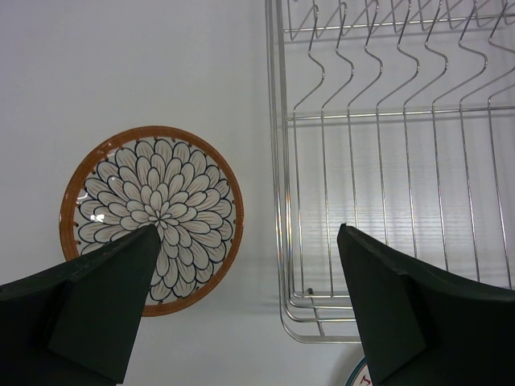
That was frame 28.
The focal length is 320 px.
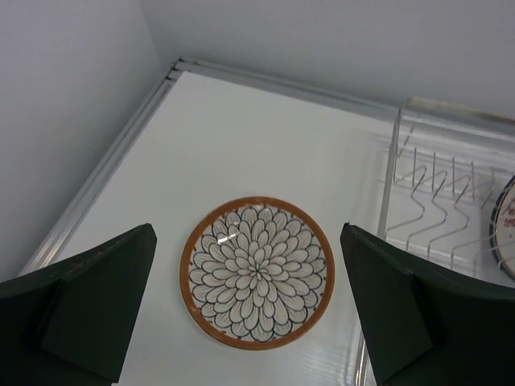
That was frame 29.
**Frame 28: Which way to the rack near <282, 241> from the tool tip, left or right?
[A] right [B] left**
[A]

